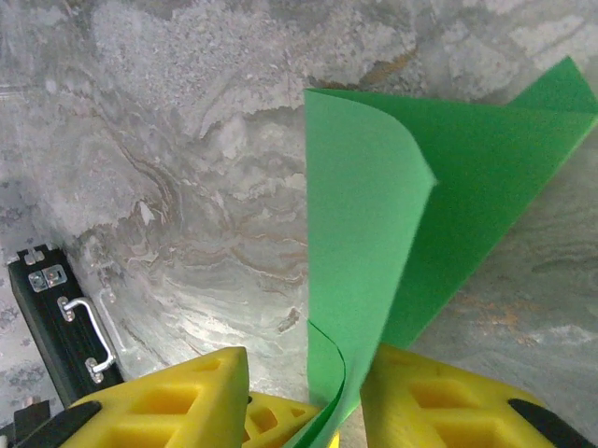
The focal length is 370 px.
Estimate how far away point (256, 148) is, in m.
0.158
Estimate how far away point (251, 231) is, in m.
0.180
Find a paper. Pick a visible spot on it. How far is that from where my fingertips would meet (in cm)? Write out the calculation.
Where the fingertips would meet: at (304, 362), depth ≈ 9.3 cm
Paper: at (378, 210), depth ≈ 11.7 cm
Ahead = object depth - fingertip depth = 11.7 - 9.3 = 2.4 cm
Right of the fingertips ≈ 2.4 cm
Down from the fingertips ≈ -4.0 cm
Straight-line distance = sqrt(ahead^2 + right^2 + down^2) = sqrt(2.4^2 + 2.4^2 + (-4.0)^2) = 5.2 cm
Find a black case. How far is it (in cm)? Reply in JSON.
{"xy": [65, 343], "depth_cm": 49.9}
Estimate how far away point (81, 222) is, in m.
0.413
